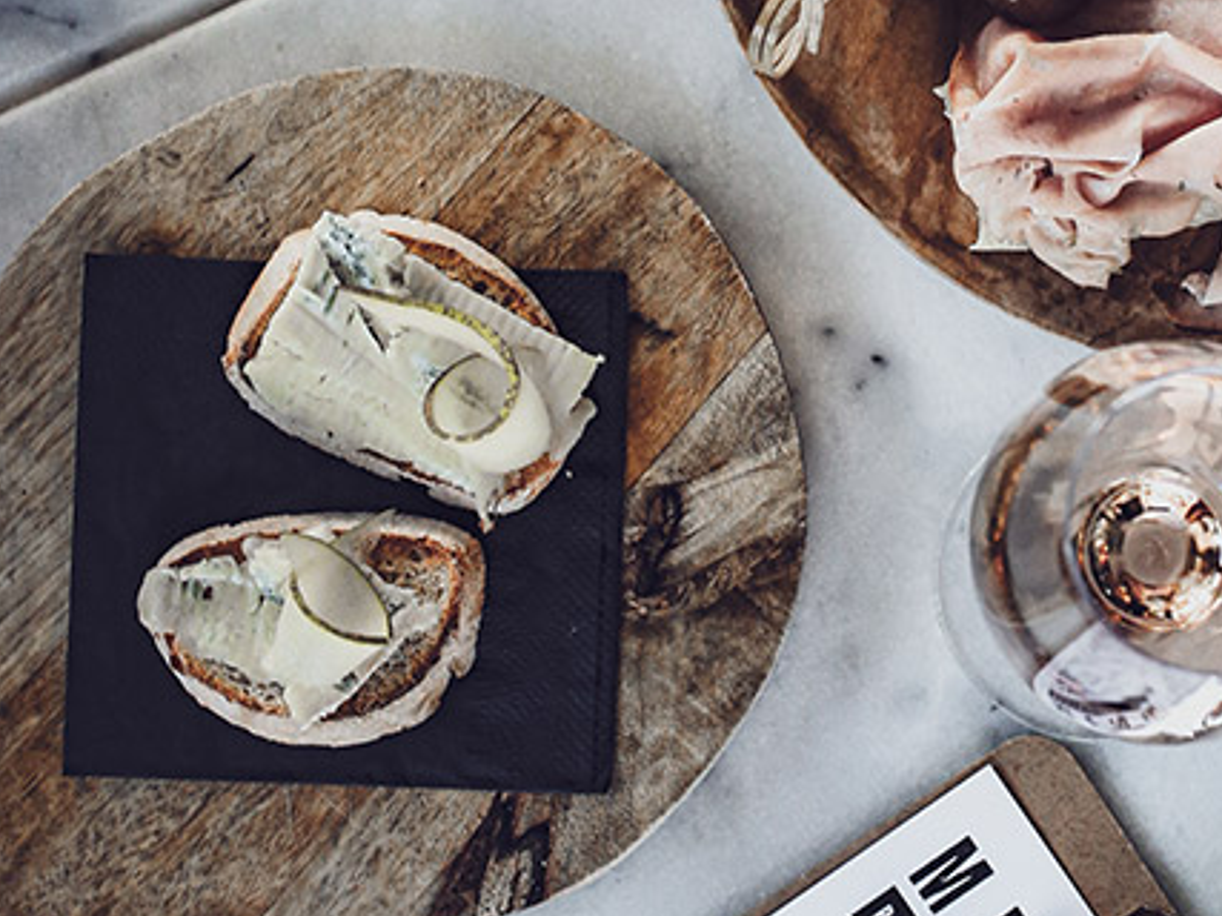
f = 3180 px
Okay, and how long is the toasted bread slice at (396, 393) (cm)? Answer in JSON. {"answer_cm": 9.0}
Distance of the toasted bread slice at (396, 393) from the lens (cm)? Answer in JSON. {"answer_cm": 79.0}
How far should the jaws open to grab the toasted bread slice at (396, 393) (cm)? Answer in JSON. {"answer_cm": 6.4}
